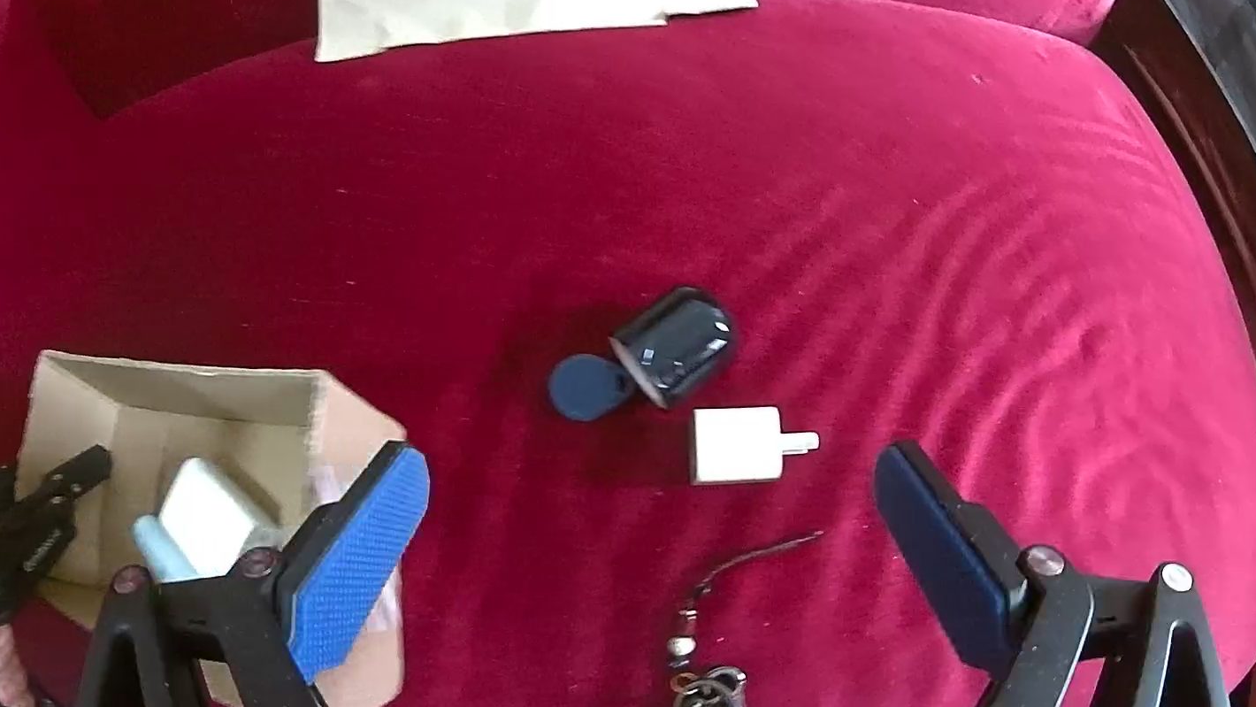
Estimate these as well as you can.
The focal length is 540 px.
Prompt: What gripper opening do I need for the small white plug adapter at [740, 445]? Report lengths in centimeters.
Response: 2.6 cm.

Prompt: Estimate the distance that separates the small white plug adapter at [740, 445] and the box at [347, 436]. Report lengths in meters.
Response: 0.136 m.

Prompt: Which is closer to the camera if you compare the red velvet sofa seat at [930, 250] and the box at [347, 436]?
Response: The box.

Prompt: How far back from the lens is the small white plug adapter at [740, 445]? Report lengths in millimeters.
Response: 182 mm.

